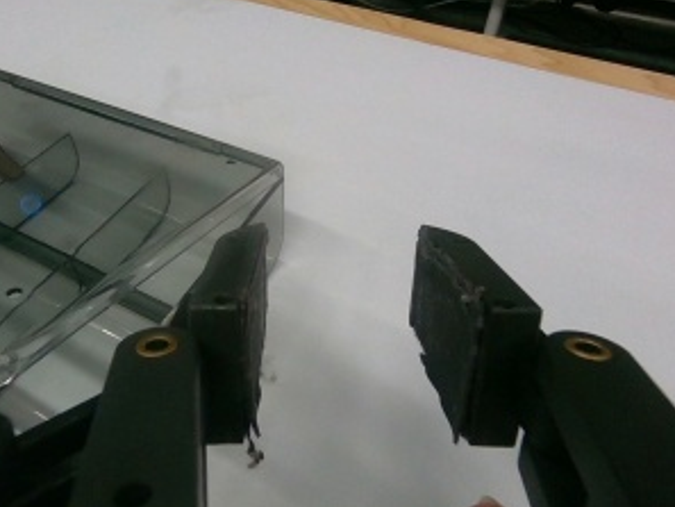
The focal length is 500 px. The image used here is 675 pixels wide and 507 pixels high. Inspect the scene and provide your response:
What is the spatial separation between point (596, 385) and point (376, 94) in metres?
0.28

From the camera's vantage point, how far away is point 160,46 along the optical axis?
34.5 centimetres

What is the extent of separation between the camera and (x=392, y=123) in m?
0.29

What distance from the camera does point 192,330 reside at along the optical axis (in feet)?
0.24

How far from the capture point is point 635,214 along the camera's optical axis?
0.26 metres

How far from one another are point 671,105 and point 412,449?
286mm

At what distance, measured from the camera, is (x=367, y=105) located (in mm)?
307

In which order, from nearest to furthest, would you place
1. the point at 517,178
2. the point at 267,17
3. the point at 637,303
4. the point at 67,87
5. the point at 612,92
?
the point at 637,303, the point at 517,178, the point at 67,87, the point at 612,92, the point at 267,17

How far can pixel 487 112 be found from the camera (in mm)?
308

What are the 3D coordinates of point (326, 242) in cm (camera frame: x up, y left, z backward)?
(0.5, 0.6, -23.0)

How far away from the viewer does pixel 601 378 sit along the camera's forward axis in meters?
0.07

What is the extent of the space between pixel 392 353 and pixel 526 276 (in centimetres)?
7.4

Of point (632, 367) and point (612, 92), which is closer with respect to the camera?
point (632, 367)

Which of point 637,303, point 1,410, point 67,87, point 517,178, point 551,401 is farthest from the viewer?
point 67,87

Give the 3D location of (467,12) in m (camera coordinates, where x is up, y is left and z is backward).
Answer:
(0.871, -0.464, -1.812)

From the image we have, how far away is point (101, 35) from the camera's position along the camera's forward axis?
35.2 centimetres

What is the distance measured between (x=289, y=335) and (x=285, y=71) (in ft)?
0.67

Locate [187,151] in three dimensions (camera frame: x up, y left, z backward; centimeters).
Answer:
(4.3, 6.3, -20.1)

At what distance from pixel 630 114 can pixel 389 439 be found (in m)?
0.26

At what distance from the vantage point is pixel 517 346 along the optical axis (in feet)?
0.25

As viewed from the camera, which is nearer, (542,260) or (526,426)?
(526,426)

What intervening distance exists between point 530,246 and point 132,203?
0.19m

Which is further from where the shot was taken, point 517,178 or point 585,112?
point 585,112
